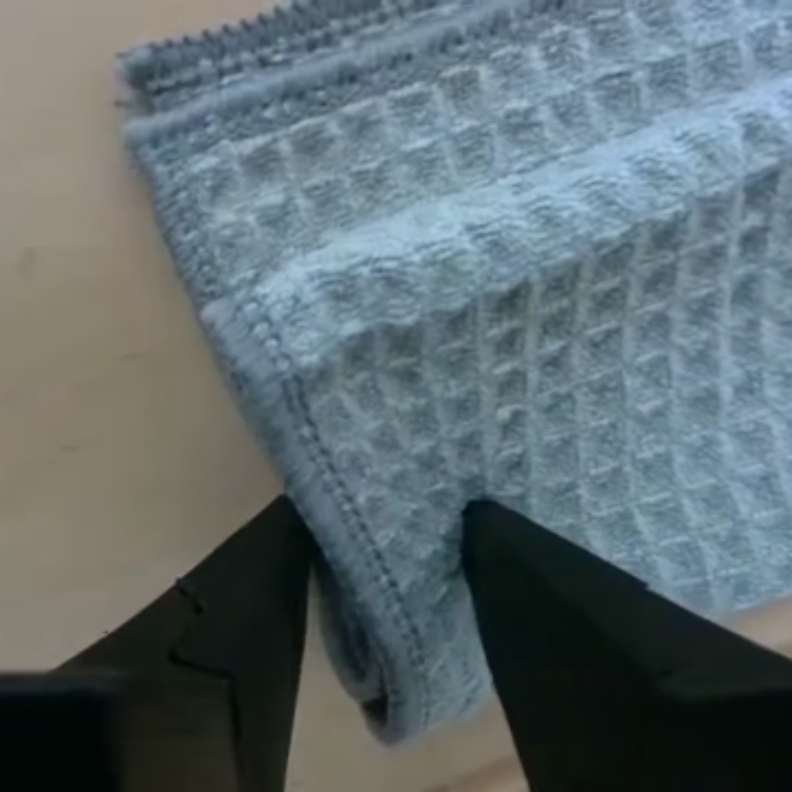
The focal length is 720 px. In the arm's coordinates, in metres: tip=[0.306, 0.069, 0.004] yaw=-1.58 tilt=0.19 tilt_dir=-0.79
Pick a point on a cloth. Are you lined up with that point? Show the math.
Cloth: pixel (386, 595)
Where the gripper would land: (391, 527)
Gap right in the image ≈ -0.003 m
Gap up in the image ≈ -0.005 m
Image right, in the arm's axes = (cos(yaw), sin(yaw)) = (cos(-1.58), sin(-1.58)) = (-0.009, -1.000)
Image up, in the arm's axes = (-sin(yaw), cos(yaw)) = (1.000, -0.009)
Move = gap right · image right + gap up · image up = -0.003 · (-0.009, -1.000) + (-0.005) · (1.000, -0.009) = (-0.005, 0.003) m
New position = tip + move = (0.306, 0.069) + (-0.005, 0.003) = (0.301, 0.072) m
Length of the move = √((-0.005)² + 0.003²) = 0.006 m
Lined up (within 0.02 m)? 0.006 < 0.02, so yes
